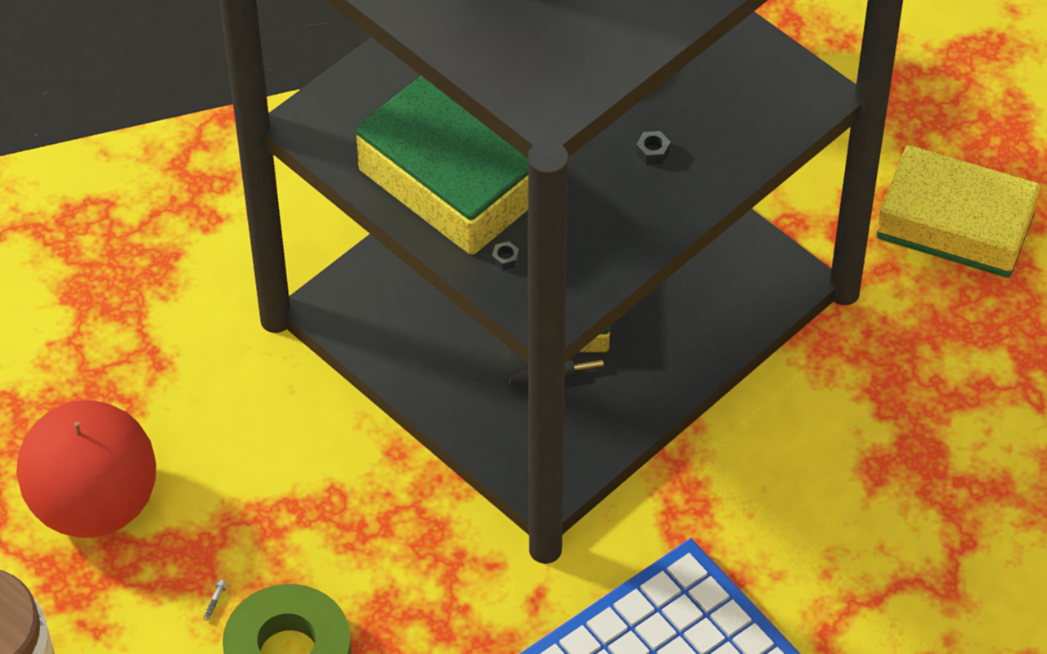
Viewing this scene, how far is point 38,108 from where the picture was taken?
2.750 meters

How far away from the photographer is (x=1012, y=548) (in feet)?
5.605

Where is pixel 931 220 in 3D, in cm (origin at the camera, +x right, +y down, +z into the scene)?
(24.4, -6.4, 180.7)

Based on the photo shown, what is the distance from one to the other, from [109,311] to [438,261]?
0.958ft

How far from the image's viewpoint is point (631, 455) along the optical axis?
1.730 meters

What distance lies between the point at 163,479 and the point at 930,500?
0.441m

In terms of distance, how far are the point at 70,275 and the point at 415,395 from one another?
23.2 centimetres

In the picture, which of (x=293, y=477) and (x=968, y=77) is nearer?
(x=293, y=477)

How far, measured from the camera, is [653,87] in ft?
4.784

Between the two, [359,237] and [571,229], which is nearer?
[571,229]

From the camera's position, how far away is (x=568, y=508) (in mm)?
1709

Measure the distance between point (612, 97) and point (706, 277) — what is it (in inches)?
14.84

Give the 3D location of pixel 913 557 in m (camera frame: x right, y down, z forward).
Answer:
(0.220, 0.131, 1.705)

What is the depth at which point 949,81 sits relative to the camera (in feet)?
6.265

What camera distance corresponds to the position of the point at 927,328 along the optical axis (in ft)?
5.898

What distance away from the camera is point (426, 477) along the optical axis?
5.700 ft

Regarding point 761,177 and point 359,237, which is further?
point 359,237
